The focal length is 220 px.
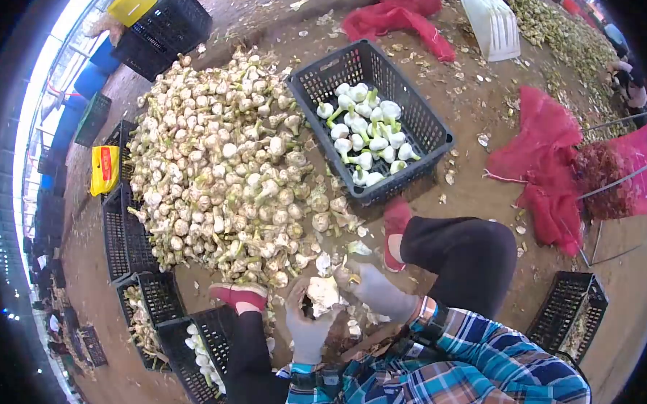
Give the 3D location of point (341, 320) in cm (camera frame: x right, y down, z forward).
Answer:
(5.8, 40.1, 68.0)

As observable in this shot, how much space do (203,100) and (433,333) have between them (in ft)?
3.290

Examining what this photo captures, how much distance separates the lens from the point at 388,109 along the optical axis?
64.0 centimetres

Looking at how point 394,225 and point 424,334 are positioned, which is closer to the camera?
point 424,334

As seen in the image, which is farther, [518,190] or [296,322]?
[518,190]

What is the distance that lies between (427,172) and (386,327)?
53.5 cm

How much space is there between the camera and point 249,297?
2.247 feet

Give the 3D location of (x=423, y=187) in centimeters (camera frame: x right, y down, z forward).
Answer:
(33.6, -5.0, 70.0)

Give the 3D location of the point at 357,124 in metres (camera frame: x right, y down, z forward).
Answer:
(0.109, -0.253, 0.691)

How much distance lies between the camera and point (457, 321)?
0.276m

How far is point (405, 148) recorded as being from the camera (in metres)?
0.639

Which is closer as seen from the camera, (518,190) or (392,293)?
(392,293)

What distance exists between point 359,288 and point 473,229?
219mm

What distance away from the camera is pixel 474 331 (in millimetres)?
252

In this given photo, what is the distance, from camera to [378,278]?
0.354 meters

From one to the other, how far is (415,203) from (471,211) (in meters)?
0.214

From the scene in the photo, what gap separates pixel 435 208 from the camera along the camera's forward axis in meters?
0.682

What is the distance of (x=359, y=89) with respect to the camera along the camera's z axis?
691 mm

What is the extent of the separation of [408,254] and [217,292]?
752 mm

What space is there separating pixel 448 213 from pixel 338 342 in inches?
23.04

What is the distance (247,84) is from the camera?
2.760 ft
